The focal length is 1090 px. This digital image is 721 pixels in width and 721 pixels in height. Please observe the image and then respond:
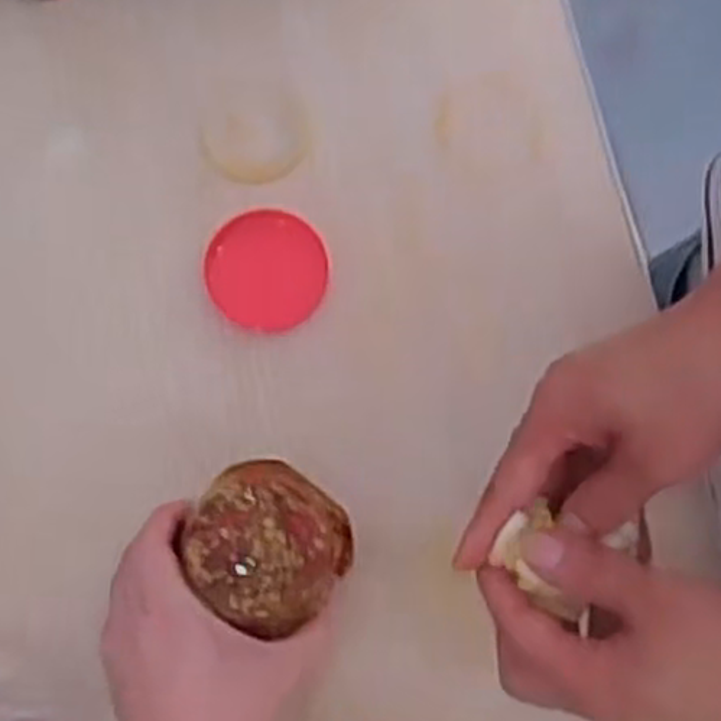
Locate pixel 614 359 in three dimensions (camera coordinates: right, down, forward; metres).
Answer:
(0.095, 0.000, 0.406)

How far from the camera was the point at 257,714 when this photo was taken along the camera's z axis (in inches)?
19.33

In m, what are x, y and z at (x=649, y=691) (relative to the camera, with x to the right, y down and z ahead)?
(0.106, 0.121, 0.393)

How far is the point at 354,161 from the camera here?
0.657 meters

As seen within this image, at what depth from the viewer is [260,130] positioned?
2.143 feet

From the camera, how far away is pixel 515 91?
0.648m

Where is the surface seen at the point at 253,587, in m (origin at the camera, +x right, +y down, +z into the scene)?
(-0.048, 0.104, 0.495)

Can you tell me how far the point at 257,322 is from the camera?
2.092 ft

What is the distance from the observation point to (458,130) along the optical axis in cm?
65.4

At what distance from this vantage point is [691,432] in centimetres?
39.9

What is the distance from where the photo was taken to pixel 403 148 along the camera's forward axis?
0.657 meters

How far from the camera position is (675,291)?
663mm
